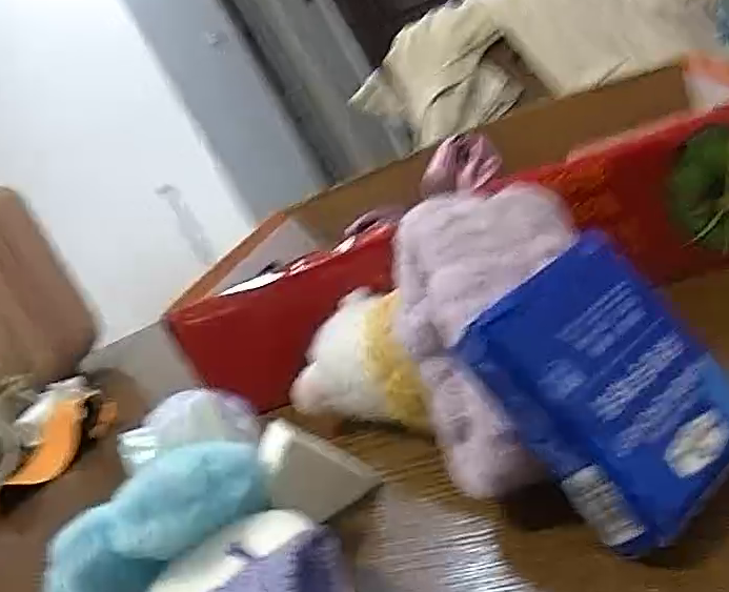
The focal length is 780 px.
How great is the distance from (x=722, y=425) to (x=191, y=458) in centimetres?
16.5

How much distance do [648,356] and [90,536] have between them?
0.185 metres

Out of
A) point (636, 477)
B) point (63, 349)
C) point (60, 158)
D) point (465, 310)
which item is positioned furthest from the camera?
point (60, 158)

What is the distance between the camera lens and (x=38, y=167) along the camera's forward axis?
122.20 inches

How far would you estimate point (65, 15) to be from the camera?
9.194ft

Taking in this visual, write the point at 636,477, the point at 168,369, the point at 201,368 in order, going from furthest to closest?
the point at 168,369 > the point at 201,368 > the point at 636,477

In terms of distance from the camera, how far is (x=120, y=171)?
9.936 ft

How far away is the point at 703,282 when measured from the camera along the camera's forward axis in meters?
0.327

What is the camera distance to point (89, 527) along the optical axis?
24.5cm

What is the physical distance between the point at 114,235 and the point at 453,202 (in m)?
3.082

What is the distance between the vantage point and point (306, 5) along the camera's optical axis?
14.628 feet

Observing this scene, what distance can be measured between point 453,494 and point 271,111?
345.1cm

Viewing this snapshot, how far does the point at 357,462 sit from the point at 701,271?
175 millimetres

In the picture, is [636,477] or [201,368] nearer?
[636,477]

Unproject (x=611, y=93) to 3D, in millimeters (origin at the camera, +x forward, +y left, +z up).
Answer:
(519, -170, 150)

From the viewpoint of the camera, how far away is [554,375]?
190mm

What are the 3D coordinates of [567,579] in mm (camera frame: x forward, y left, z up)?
(197, -56, -74)

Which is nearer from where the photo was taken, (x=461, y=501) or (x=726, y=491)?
(x=726, y=491)

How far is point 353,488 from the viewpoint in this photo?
0.287 m

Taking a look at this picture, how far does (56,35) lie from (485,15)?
2258mm

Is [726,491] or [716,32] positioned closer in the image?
[726,491]

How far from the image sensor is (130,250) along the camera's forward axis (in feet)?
10.385

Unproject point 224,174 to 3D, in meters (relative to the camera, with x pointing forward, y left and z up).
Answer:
(2.959, 0.518, 0.481)
